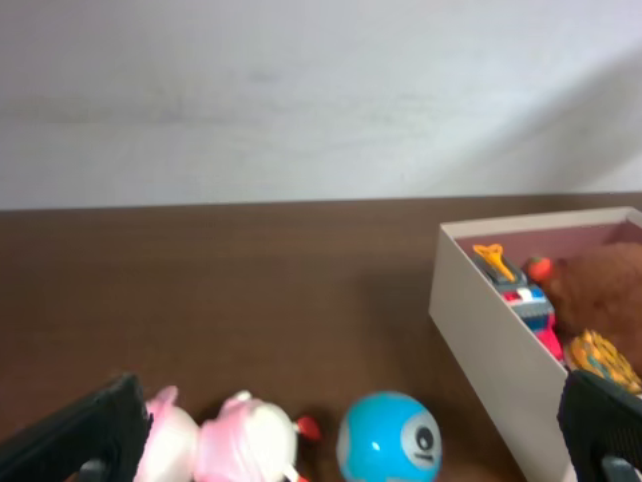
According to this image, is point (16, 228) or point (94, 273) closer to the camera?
point (94, 273)

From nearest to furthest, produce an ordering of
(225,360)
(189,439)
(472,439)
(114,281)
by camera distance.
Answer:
(189,439)
(472,439)
(225,360)
(114,281)

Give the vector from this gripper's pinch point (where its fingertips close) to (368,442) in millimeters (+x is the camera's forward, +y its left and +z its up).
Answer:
(131, -18, -72)

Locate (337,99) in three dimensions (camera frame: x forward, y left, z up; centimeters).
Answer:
(56.9, -2.3, 18.5)

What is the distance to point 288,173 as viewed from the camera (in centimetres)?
61.5

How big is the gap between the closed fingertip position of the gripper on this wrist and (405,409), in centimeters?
15.7

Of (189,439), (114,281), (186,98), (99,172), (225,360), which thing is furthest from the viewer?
(99,172)

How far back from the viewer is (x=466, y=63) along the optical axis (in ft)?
1.808

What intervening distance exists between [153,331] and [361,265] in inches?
8.45

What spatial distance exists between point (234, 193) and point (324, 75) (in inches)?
8.02

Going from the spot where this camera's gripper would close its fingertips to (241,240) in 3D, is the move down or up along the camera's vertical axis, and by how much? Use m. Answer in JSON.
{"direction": "up", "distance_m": 0.035}

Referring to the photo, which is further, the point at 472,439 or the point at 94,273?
the point at 94,273

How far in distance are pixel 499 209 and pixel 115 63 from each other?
0.529 metres

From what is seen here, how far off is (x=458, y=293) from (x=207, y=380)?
203 mm

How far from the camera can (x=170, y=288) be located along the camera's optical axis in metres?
0.445

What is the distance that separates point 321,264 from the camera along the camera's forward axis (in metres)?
0.480

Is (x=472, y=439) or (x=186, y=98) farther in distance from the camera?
(x=186, y=98)

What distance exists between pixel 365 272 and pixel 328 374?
15.1 centimetres

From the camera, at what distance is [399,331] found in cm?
37.8

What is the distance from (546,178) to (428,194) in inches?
7.24

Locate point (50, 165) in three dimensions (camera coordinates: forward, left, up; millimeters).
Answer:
(599, 354, 99)

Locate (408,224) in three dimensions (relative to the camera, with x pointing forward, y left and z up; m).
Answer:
(0.562, -0.115, 0.022)

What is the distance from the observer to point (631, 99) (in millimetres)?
579

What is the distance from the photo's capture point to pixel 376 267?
0.471 meters

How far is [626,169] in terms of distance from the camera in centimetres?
62.9

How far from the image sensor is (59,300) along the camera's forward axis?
1.418ft

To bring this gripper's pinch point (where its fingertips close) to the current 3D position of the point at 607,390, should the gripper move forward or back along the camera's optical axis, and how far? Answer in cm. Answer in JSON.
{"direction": "back", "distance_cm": 1.9}
